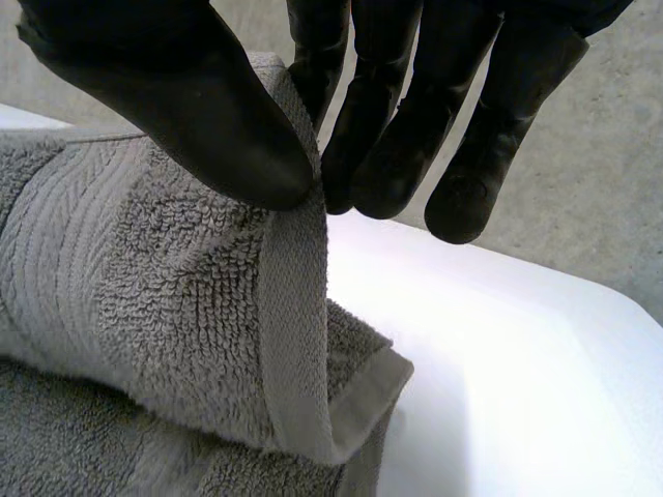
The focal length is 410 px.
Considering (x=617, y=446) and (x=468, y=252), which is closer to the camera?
(x=617, y=446)

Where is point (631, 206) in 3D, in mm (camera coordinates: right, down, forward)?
(408, -52, 543)

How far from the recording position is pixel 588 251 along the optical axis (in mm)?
573

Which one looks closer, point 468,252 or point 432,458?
point 432,458

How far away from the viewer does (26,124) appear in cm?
70.0

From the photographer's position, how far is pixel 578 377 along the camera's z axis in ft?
1.150

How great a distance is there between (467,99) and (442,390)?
41.9cm

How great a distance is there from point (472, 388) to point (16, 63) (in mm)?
946

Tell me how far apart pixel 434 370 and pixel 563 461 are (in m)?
0.099

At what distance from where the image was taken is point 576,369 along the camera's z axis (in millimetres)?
361

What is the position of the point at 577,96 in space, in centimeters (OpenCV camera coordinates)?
(32.5, -19.3, 52.6)

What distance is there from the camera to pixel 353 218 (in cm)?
60.6

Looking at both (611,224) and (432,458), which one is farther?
(611,224)

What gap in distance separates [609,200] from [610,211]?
0.016 m

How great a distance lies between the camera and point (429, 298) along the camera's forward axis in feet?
1.389

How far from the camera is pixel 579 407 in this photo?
0.315 m

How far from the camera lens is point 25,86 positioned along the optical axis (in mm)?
771

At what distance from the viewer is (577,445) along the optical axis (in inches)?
10.99

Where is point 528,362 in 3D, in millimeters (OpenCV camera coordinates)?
(176, 103, 354)

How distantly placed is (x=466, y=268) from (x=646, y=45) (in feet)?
1.132

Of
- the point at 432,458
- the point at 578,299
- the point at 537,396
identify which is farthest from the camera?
the point at 578,299

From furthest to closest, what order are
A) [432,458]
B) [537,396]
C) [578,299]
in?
[578,299]
[537,396]
[432,458]

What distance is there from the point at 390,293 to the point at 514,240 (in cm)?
28.6
